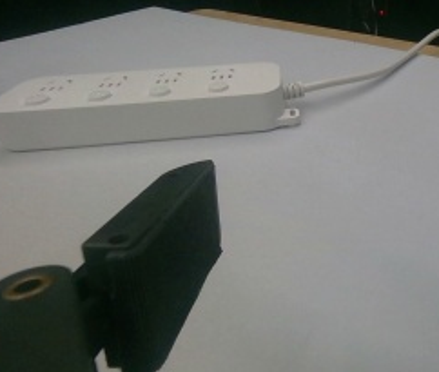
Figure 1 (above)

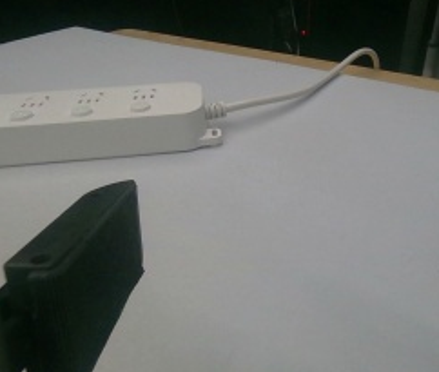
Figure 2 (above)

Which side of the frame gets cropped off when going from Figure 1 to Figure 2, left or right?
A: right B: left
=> B
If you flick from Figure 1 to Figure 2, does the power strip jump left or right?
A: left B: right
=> A
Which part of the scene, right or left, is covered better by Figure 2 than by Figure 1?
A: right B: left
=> A
